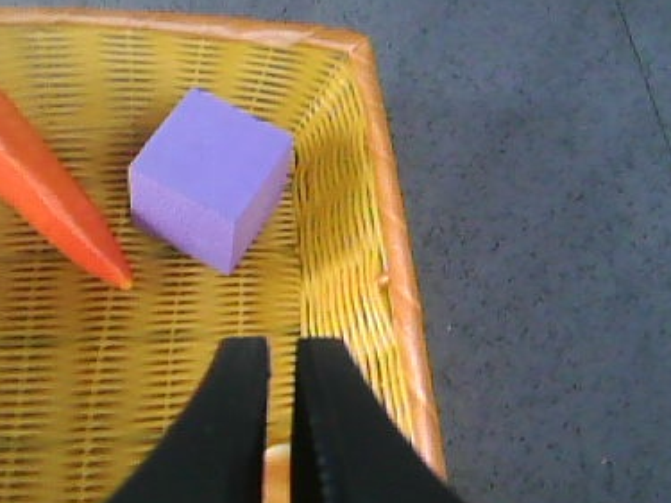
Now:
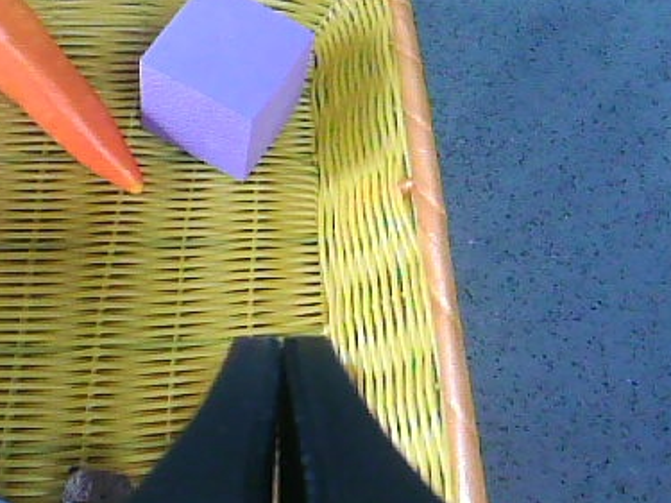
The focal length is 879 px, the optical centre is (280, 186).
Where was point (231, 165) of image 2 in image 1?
[217, 259]
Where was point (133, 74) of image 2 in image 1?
[123, 174]
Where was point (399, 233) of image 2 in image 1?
[377, 325]
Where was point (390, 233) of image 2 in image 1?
[369, 325]
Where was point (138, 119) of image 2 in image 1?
[128, 216]
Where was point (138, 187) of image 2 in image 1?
[128, 282]
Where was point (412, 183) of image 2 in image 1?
[388, 277]
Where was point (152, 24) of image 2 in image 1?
[141, 126]
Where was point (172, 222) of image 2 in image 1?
[161, 316]
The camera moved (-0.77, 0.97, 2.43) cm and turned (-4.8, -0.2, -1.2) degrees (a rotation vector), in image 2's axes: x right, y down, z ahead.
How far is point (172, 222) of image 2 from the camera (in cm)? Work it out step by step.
Same point in image 1: (161, 316)
Lens distortion: small
With the camera's turn undone = (161, 316) rotated by (4.8, 0.2, 1.2) degrees = (163, 239)
Disparity in y = 239 - 222 = 17 px
Pixels from centre = 239 - 186 = 53 px
Depth = (focal length × move down - pixels from centre × move ahead) / disparity = (879 × 0.97 - 53 × 2.43) / 17 = (852.63 - 128.79) / 17 = 723.84 / 17 = 42.6 cm
